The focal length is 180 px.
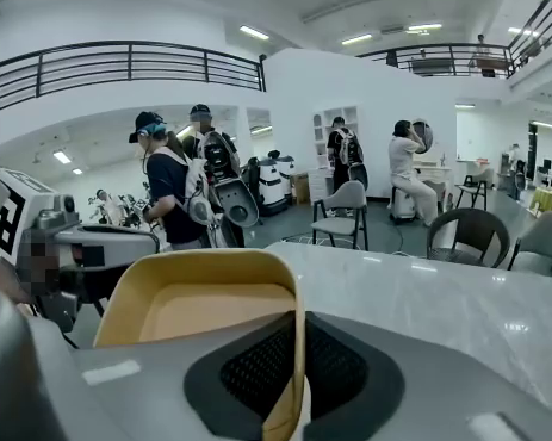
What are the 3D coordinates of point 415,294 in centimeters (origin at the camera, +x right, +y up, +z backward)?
(33.9, -18.5, -34.5)

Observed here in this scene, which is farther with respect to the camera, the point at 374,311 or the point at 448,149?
the point at 448,149

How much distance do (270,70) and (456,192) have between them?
480.3 cm

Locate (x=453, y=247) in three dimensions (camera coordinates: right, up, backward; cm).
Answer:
(126.2, -18.9, -92.2)

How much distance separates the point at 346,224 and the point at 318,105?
2875 millimetres

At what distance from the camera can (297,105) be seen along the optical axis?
11.476 feet

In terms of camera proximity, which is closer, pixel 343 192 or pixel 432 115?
pixel 343 192

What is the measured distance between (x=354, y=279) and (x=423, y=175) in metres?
2.76

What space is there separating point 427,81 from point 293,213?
10.892 ft

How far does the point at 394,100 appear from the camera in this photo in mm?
2326

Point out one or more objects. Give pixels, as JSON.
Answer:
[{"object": "container", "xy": [200, 308]}]

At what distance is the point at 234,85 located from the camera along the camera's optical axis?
3.54 meters

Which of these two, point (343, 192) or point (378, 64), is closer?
point (343, 192)

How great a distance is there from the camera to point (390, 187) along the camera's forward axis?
2.85 m

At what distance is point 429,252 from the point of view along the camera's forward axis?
0.93 metres

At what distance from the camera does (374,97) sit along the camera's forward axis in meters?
2.49

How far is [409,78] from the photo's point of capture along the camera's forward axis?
2.05 m

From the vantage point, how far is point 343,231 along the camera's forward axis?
135.6cm
